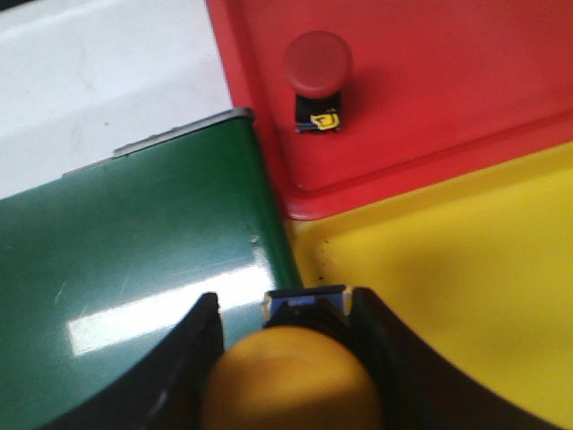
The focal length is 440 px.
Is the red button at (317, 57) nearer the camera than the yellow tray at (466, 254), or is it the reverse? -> red button
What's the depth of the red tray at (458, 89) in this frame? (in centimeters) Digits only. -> 30.6
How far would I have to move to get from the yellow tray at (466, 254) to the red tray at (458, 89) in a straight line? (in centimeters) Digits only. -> 11.4
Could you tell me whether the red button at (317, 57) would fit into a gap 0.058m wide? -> yes
